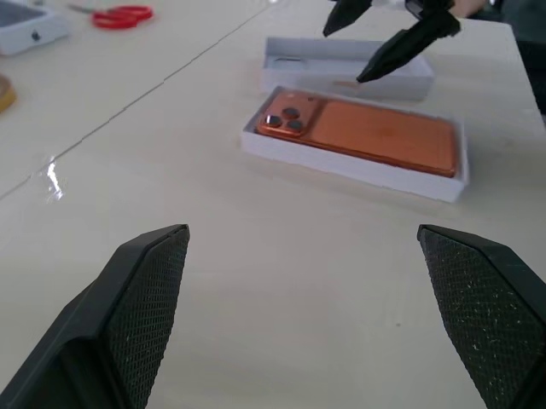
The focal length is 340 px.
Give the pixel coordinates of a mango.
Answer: not in view
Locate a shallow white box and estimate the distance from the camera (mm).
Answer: (x=339, y=166), 264 mm
